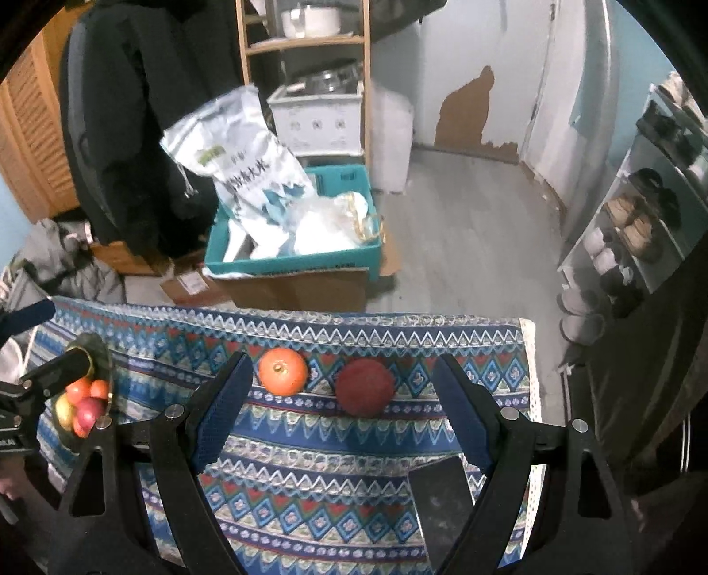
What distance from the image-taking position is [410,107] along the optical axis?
2.618 feet

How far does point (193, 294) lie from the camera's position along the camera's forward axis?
0.774m

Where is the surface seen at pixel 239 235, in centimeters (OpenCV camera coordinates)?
(-23.0, -11.4, 57.2)

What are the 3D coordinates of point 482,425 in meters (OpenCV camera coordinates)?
(0.042, 0.042, 0.067)

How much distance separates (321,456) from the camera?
302 millimetres

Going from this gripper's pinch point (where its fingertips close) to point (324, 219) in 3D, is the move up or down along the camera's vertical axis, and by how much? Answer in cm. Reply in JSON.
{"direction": "up", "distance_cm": 16.7}

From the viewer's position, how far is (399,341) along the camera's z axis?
0.360 metres

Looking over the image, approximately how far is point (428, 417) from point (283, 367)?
199 mm

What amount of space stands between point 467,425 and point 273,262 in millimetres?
463

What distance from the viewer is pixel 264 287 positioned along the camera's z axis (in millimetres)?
565

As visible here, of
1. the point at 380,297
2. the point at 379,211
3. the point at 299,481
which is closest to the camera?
the point at 299,481

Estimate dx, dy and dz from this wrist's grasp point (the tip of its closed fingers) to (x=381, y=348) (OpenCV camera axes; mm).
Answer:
(52, 48, 232)

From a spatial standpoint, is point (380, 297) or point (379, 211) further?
point (379, 211)

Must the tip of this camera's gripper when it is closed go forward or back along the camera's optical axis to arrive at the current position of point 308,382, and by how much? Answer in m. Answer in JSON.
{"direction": "forward", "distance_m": 0.227}

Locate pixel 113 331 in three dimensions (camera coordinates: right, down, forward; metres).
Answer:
(-0.453, 0.088, 0.394)

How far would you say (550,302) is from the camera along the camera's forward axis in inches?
31.63

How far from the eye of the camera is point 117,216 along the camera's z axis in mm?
475

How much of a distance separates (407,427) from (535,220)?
1.225 m

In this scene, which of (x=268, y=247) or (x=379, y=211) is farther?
(x=379, y=211)

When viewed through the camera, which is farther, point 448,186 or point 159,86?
point 448,186

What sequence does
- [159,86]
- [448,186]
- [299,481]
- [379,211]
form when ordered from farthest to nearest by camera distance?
1. [448,186]
2. [379,211]
3. [159,86]
4. [299,481]

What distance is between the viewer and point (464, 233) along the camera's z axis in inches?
39.47

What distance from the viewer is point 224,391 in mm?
83

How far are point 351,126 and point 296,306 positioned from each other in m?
0.453

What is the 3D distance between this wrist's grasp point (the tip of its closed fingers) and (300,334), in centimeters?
25.2

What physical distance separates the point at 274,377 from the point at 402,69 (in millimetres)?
953

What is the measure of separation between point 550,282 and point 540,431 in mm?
1101
